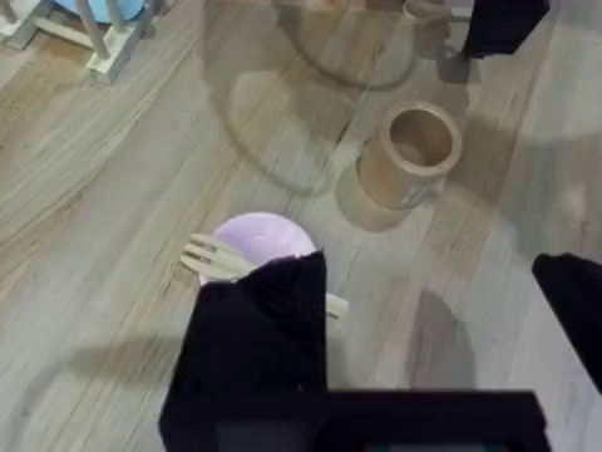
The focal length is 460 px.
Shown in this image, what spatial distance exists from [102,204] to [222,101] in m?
0.117

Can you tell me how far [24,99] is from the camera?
336 mm

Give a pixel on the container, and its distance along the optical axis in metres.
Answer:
(413, 150), 0.340 metres

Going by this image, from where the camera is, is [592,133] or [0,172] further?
[592,133]

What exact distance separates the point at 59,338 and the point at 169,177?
12.4 centimetres

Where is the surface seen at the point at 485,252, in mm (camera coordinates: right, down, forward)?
(142, 21, 342)

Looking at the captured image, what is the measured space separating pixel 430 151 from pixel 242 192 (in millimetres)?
141

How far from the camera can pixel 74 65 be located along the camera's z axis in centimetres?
35.0

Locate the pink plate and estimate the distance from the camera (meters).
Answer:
[258,239], 0.318 meters

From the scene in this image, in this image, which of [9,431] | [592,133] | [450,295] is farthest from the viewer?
[592,133]

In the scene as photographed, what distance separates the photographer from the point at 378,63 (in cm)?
39.0

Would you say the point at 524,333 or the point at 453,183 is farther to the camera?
the point at 453,183

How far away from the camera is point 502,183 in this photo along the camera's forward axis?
365 mm

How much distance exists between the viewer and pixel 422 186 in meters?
0.309

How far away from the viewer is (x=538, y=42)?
42.5 centimetres

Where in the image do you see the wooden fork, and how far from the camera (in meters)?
(217, 256), 0.295 meters

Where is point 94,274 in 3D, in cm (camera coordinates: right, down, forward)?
(-13.1, 3.1, 30.0)

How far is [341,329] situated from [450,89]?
0.230 m

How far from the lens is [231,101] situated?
14.10 inches

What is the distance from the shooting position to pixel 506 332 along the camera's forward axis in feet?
1.058
